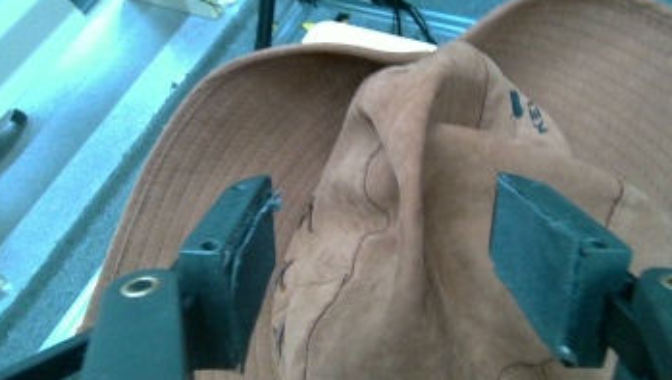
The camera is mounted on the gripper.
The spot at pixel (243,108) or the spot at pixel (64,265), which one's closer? It's the spot at pixel (243,108).
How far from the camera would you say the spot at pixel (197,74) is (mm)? 1497 millimetres, roughly.
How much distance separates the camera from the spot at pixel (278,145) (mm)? I'd estimate 242 millimetres.
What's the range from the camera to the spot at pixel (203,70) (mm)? That's 1504 millimetres.
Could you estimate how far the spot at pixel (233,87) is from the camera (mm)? 226 millimetres, roughly.
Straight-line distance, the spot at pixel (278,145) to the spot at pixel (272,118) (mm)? I get 16 millimetres.
